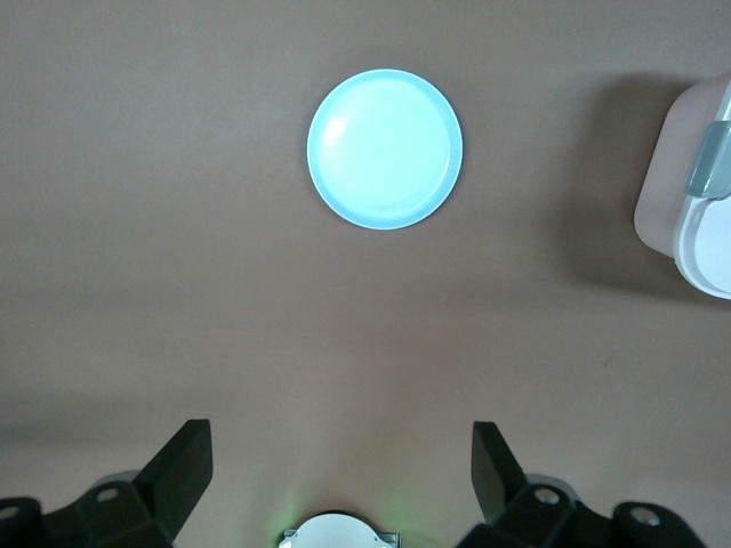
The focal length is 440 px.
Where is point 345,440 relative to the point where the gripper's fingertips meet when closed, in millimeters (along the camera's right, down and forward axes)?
(-25, 178, 495)

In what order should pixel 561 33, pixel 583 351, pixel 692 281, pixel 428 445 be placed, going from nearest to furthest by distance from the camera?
pixel 692 281 < pixel 561 33 < pixel 583 351 < pixel 428 445

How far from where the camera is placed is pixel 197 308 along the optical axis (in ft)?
2.03

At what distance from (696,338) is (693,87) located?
0.32 m

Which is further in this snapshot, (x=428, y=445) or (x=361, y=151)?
(x=428, y=445)

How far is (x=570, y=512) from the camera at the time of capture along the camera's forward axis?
0.10 metres

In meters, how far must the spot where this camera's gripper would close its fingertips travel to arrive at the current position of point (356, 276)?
0.43

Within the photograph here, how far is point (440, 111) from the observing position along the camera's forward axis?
1.705 ft

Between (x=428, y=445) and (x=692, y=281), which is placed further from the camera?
(x=428, y=445)

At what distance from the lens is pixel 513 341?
1.978 feet

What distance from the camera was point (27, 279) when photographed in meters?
0.62

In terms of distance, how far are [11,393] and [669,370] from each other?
96.4cm

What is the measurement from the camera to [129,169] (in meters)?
0.57

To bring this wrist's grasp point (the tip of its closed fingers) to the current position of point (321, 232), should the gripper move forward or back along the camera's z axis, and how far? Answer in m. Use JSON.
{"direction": "forward", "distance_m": 0.415}

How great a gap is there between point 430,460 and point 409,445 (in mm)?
40

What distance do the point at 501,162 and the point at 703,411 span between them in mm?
452

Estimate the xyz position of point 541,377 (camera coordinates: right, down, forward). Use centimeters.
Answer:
(24.1, 13.7, 61.4)

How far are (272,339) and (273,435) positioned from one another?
15.7 cm

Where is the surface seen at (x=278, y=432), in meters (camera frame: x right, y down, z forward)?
(-0.137, 0.230, 0.663)

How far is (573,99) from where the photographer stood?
0.52 meters

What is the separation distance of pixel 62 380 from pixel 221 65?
1.700 ft

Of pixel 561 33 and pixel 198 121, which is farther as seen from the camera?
pixel 198 121

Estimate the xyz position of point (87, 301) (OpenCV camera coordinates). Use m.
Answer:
(-0.402, 0.033, 0.626)

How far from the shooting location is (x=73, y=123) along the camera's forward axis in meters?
0.56

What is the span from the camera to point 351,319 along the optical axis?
1.996ft

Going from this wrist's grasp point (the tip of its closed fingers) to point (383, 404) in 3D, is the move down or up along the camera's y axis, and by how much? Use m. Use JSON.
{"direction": "down", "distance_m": 0.120}

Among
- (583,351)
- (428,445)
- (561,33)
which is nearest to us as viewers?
(561,33)
